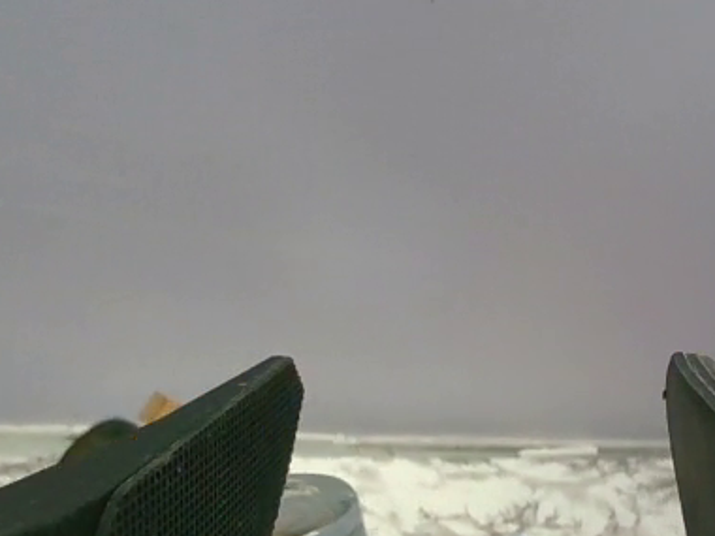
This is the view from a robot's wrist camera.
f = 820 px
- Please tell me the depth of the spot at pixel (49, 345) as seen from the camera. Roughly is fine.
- 0.81 meters
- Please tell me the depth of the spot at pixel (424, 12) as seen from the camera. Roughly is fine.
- 0.69 meters
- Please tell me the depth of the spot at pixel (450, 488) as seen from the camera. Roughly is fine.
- 0.91 meters
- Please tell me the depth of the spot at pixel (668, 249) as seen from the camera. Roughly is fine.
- 0.91 meters
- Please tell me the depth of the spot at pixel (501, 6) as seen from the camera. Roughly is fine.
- 0.70 meters
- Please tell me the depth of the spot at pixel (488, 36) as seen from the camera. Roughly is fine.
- 0.72 meters
